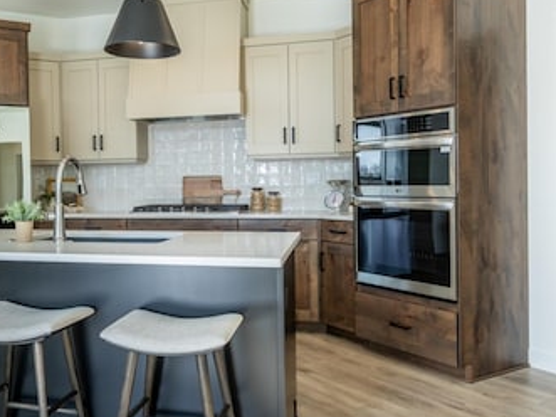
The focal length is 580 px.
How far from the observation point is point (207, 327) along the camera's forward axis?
206 centimetres

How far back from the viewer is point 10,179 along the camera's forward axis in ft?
14.7

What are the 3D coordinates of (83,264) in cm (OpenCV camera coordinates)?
(-87, 25, 247)

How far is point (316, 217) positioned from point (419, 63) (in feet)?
4.52

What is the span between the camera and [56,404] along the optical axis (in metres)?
2.26

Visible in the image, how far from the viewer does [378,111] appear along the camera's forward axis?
3.84m

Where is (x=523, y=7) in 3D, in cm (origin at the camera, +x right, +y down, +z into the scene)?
(150, -125, 376)

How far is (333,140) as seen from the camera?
4683 millimetres

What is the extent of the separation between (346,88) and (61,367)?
3063 mm

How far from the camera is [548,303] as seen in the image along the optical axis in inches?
147

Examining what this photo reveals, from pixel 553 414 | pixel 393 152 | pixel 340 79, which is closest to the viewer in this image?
pixel 553 414

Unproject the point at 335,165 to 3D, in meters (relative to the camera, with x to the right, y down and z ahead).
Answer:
(0.47, -0.37, 5.01)

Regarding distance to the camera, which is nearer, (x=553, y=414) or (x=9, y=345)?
(x=9, y=345)

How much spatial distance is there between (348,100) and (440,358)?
81.1 inches

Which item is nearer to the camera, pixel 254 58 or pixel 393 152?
pixel 393 152

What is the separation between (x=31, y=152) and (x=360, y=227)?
9.44 feet

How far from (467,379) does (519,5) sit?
2.28m

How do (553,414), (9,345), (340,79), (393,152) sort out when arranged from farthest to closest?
(340,79), (393,152), (553,414), (9,345)

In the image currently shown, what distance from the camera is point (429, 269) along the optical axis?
11.8ft

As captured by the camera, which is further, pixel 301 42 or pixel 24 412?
pixel 301 42

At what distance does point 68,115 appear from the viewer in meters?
5.05

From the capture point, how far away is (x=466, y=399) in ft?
10.6

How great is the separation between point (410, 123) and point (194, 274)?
6.14 ft
